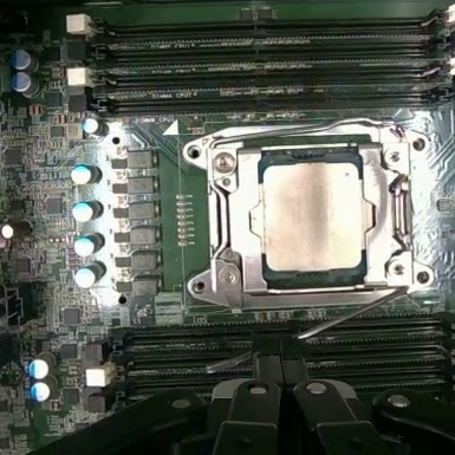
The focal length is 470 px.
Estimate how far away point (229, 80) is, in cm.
19.4
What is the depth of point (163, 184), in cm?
19.6
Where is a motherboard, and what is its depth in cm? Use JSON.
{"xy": [193, 180], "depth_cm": 19.7}
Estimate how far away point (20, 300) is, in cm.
18.7
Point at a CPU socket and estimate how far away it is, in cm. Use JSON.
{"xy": [311, 201], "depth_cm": 19.0}
